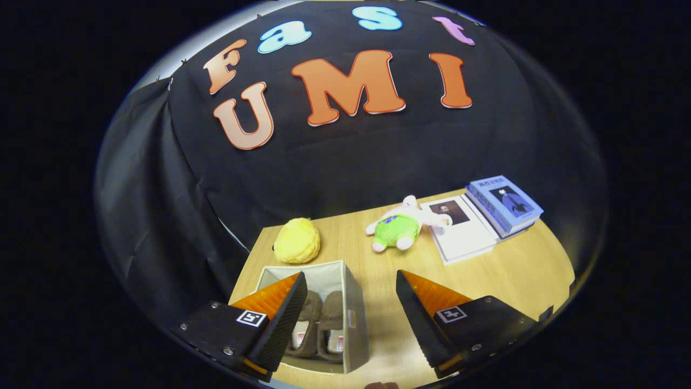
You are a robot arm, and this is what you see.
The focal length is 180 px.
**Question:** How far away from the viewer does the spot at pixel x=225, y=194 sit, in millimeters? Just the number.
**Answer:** 800

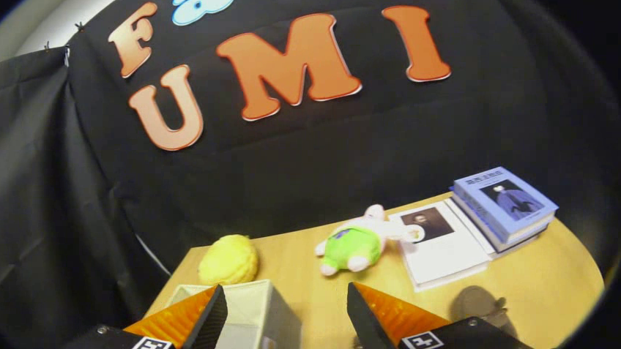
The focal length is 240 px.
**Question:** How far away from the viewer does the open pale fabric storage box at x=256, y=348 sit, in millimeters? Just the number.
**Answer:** 195

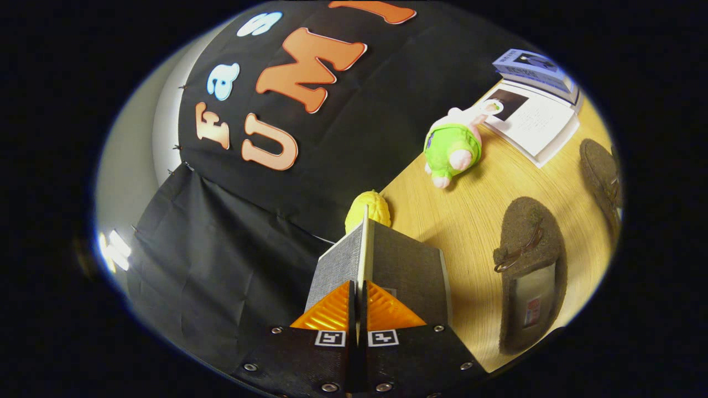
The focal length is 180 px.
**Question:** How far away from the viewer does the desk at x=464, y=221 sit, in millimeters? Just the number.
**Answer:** 290

